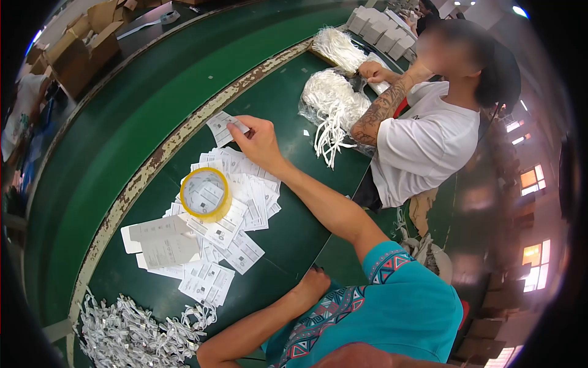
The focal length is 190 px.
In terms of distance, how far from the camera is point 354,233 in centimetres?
38.3

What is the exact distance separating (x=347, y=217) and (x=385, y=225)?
3.649 ft

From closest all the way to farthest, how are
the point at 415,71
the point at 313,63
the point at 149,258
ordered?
the point at 149,258 < the point at 415,71 < the point at 313,63

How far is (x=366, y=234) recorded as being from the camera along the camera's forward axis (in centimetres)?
37.2

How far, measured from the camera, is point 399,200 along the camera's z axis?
2.046 feet

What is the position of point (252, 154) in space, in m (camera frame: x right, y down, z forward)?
(-0.068, -0.046, 0.359)

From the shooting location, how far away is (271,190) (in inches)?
15.72

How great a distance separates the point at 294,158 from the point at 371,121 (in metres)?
0.22

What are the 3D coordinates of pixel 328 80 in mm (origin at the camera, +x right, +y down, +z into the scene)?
(125, -300, 509)

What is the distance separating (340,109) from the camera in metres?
0.47

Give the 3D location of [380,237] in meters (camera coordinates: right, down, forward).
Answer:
(0.208, 0.132, 0.370)

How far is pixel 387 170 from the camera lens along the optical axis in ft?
1.99

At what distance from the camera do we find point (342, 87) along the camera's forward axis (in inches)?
21.18

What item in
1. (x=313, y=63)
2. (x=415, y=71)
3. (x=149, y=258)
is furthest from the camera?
(x=313, y=63)

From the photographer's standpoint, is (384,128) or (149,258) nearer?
(149,258)

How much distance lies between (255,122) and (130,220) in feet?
1.13

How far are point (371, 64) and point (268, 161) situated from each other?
1.587 feet

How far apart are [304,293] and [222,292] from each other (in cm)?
17.2

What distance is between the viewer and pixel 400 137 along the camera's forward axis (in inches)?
15.65

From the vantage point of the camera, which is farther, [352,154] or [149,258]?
[352,154]

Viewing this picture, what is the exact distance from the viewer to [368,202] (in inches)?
26.61

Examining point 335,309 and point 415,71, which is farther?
point 415,71

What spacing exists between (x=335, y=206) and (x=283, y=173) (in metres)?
0.13
